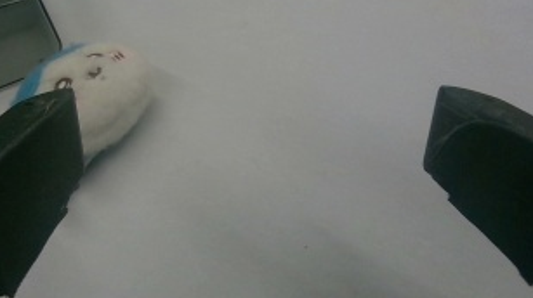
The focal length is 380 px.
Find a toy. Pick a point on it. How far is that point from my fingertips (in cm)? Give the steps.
Where the fingertips would meet: pixel (256, 127), depth ≈ 11.2 cm
Toy: pixel (106, 94), depth ≈ 15.7 cm
Forward = object depth − fingertip depth = 15.7 − 11.2 = 4.5 cm
Right of the fingertips ≈ -5.9 cm
Down from the fingertips ≈ -1.1 cm
Straight-line distance = √(forward² + right² + down²) = √(4.5² + (-5.9)² + (-1.1)²) = 7.5 cm
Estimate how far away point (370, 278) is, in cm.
11.9
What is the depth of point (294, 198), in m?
0.143
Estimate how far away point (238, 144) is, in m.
0.165
